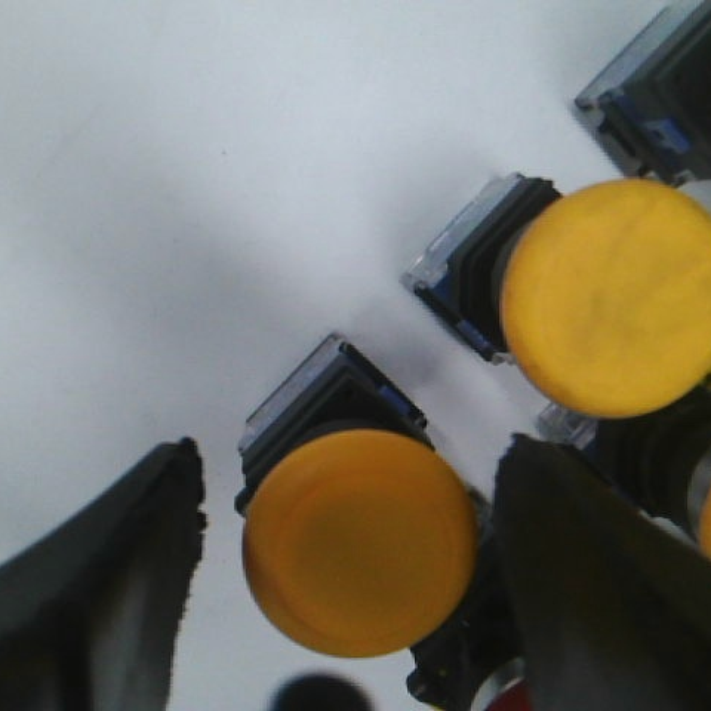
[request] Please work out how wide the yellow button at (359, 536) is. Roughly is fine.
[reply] 38 mm
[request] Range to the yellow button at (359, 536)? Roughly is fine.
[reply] 117 mm
